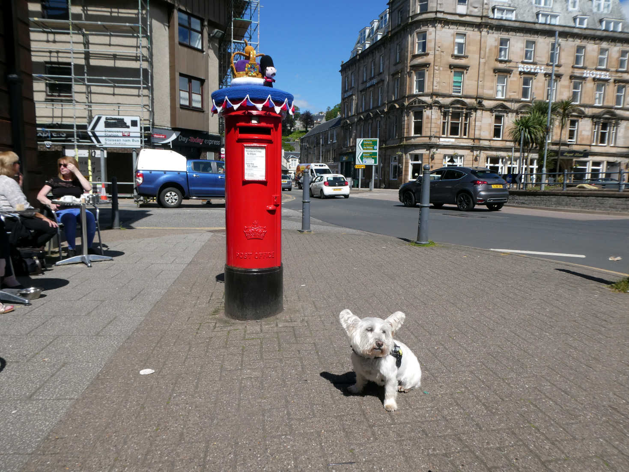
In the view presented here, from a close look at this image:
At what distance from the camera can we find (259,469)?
2324mm

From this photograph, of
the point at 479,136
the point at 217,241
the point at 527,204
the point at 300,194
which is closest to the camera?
the point at 217,241

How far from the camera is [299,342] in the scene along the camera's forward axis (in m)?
3.97

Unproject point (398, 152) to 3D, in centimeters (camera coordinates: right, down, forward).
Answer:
(878, -867, 4778)

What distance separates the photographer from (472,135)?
151 ft

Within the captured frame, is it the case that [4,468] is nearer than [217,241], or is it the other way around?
[4,468]

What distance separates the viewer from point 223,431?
2648 mm

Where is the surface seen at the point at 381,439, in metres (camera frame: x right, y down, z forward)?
(0.38, 1.15, 2.60)

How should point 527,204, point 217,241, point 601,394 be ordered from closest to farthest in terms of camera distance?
point 601,394 < point 217,241 < point 527,204

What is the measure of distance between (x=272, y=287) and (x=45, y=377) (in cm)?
204

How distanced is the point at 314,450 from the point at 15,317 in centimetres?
357

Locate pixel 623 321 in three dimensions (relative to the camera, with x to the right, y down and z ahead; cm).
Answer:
(308, 85, 457)

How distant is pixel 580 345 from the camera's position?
394cm

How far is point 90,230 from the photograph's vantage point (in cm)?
722

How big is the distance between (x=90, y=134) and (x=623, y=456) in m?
21.3

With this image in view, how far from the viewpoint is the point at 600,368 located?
349cm

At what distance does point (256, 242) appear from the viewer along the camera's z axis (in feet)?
14.5

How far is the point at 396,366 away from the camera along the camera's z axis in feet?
9.78

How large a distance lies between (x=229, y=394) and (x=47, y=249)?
5.90 m

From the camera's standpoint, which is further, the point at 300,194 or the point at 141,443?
the point at 300,194

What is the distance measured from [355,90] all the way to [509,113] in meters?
21.6

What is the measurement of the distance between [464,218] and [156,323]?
12898 mm
